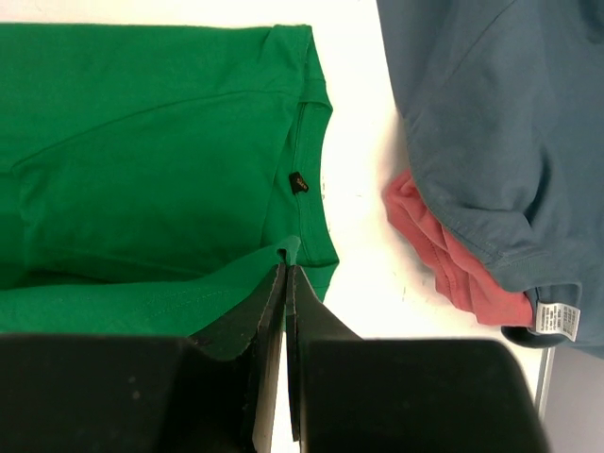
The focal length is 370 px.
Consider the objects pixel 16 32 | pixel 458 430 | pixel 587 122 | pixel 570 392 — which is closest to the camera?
pixel 458 430

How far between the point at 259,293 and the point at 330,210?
0.228 metres

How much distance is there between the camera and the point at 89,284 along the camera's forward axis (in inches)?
11.17

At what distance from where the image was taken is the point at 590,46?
296 mm

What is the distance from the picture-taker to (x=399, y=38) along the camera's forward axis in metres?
0.315

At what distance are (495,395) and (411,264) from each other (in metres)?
0.344

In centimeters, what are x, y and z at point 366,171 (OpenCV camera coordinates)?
(5.8, -5.5, 33.4)

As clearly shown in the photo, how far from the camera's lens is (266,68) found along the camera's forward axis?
11.12 inches

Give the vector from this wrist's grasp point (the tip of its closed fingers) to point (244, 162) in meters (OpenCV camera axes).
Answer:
(-0.039, -0.072, 0.144)

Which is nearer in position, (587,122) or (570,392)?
(587,122)

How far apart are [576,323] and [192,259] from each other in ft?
0.970

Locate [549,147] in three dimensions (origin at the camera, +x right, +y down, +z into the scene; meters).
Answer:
(0.191, -0.065, 0.282)

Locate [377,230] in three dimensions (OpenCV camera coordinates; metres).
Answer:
(0.071, -0.001, 0.347)

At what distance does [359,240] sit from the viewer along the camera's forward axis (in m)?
0.344

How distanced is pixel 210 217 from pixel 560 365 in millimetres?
456

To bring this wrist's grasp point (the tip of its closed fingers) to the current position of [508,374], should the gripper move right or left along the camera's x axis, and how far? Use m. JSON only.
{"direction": "right", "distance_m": 0.025}

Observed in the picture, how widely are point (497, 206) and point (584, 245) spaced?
3.71 inches

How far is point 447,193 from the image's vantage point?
275 mm

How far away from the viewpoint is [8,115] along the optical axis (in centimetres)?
24.9

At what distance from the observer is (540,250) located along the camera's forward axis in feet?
0.872

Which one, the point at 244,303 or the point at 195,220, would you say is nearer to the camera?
the point at 244,303

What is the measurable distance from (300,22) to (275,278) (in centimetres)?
25.2

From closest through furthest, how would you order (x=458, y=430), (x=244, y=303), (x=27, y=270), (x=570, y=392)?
1. (x=458, y=430)
2. (x=244, y=303)
3. (x=27, y=270)
4. (x=570, y=392)

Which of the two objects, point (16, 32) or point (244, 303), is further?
point (16, 32)

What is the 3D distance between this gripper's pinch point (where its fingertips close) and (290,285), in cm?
2.9

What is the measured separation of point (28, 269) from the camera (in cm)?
27.0

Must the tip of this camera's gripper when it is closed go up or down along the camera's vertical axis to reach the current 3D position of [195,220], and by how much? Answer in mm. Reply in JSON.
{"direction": "up", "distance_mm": 26}
